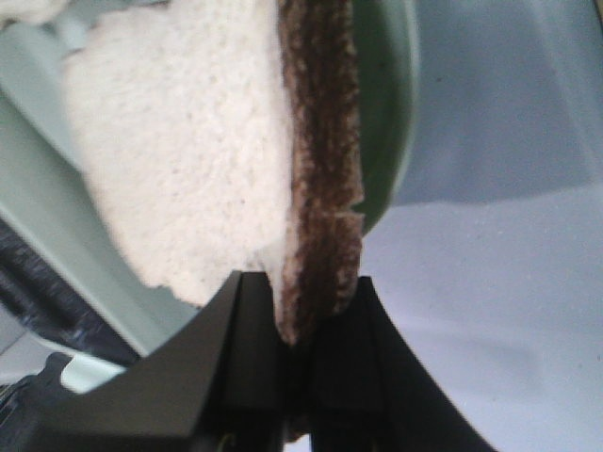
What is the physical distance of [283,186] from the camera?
82mm

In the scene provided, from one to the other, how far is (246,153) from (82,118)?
0.227ft

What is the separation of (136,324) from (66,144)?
0.313 ft

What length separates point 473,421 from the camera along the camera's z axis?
0.635ft

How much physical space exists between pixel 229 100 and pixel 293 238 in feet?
0.15

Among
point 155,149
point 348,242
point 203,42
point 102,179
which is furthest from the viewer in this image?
point 102,179

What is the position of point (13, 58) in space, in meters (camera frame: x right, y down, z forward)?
(-0.109, -0.056, 0.176)

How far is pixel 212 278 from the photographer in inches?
5.92

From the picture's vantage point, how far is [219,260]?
0.14 metres

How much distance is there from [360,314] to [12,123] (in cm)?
16.5

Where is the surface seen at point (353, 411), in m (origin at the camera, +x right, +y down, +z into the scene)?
(0.008, 0.032, 0.071)

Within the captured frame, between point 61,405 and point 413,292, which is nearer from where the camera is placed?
point 61,405

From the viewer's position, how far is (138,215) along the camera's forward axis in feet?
0.53

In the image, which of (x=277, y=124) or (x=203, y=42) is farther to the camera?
(x=203, y=42)

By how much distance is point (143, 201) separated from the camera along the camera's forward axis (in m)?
0.16

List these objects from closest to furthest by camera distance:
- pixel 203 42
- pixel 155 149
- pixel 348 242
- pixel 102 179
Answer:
pixel 348 242 → pixel 203 42 → pixel 155 149 → pixel 102 179

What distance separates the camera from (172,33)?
4.50 inches

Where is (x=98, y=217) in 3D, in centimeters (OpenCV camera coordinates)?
(-9.5, 0.6, 21.7)

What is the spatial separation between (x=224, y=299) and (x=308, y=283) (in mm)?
21

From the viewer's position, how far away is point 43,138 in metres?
0.19

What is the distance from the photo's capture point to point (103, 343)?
0.27 meters

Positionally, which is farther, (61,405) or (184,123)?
(184,123)

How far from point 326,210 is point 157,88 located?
0.232ft
